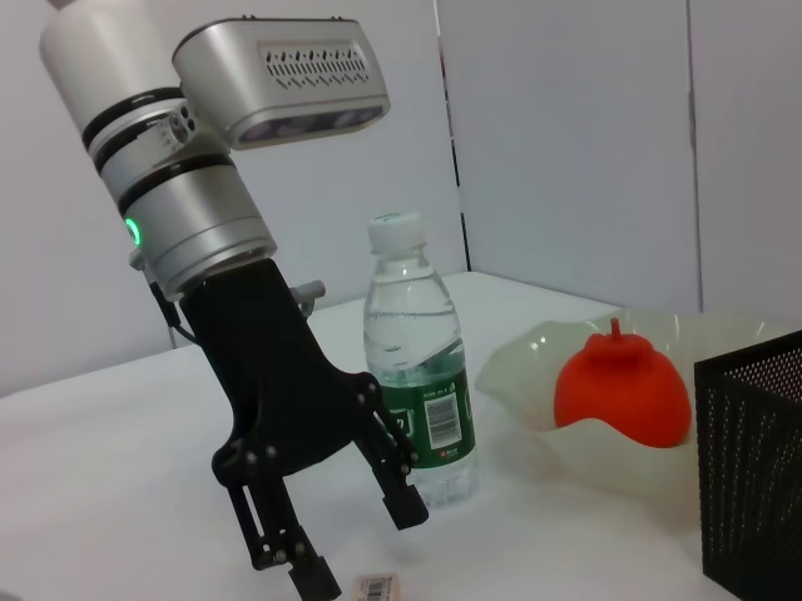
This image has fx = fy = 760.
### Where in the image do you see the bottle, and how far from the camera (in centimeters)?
x=416, y=363, 44 centimeters

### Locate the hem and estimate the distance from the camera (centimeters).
can't see any hem

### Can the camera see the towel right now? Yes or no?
no

